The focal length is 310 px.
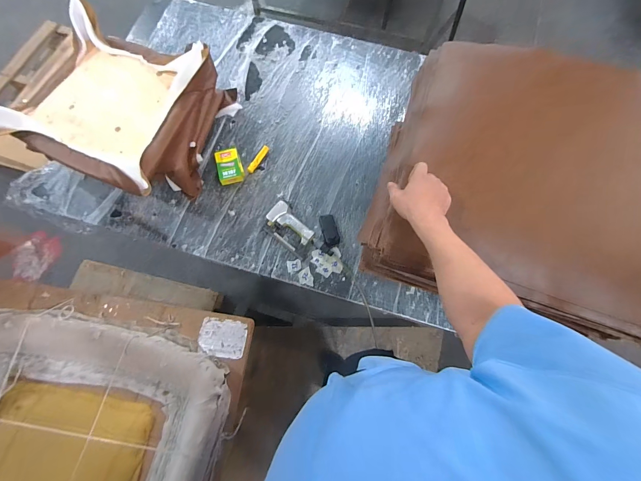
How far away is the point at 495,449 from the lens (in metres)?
0.197

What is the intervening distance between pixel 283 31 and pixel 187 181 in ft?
2.637

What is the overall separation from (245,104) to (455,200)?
91.3 centimetres

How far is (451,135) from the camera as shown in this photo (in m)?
0.690

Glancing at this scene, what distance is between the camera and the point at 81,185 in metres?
1.085

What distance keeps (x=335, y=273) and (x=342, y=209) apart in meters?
0.230

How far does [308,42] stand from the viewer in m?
1.283

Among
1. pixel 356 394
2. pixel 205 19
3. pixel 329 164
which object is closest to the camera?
pixel 356 394

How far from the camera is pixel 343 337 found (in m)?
1.368

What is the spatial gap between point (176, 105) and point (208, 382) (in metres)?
0.784

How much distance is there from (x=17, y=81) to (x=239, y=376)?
2.547 metres

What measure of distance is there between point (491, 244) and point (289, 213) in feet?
2.018

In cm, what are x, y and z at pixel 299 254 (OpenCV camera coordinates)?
(-7.0, 4.7, 101.4)

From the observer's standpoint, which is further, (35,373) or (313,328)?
(313,328)

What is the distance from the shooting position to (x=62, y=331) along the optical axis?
1.940 ft

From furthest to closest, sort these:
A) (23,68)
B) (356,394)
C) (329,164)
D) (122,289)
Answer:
(23,68) > (122,289) > (329,164) > (356,394)

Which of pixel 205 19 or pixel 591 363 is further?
pixel 205 19

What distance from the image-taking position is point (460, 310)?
0.453 meters

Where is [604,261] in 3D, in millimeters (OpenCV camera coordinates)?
(545, 41, 589)

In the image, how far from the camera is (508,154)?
66.7 cm

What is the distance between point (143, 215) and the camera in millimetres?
1047

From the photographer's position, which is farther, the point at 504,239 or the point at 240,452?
the point at 240,452

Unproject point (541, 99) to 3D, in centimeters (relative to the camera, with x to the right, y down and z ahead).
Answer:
(48.3, -30.6, 66.9)
